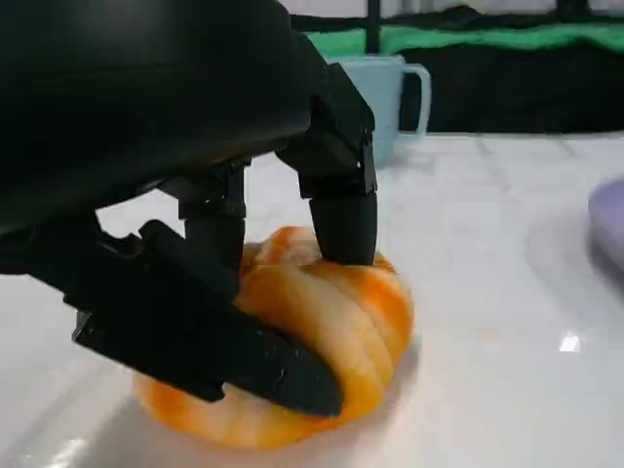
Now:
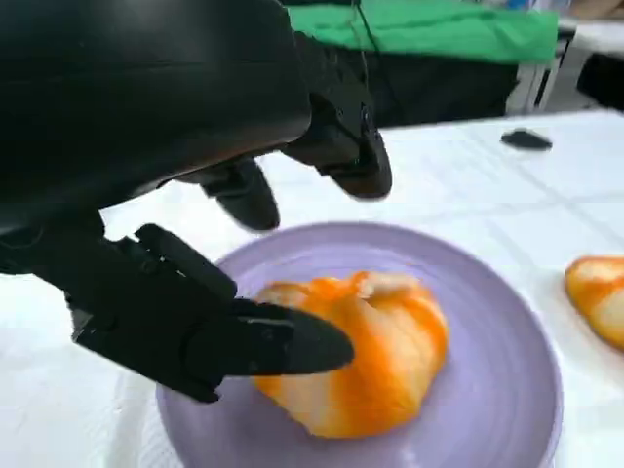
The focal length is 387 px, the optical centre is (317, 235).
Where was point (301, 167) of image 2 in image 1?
[596, 143]
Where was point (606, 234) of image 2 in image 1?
out of view
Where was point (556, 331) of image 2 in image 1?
out of view
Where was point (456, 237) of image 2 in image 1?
out of view
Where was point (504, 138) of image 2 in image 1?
out of view
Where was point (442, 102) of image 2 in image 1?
out of view
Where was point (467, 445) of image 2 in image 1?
out of view
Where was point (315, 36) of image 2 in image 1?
[589, 34]
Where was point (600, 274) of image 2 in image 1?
out of view
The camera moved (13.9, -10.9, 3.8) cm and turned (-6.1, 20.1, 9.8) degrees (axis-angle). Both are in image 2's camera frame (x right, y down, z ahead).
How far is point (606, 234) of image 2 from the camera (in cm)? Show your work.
In image 1: out of view, so can't triangulate
Depth ≈ 31.4 cm
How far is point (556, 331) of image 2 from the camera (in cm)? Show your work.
In image 1: out of view, so can't triangulate
Depth ≈ 23.3 cm
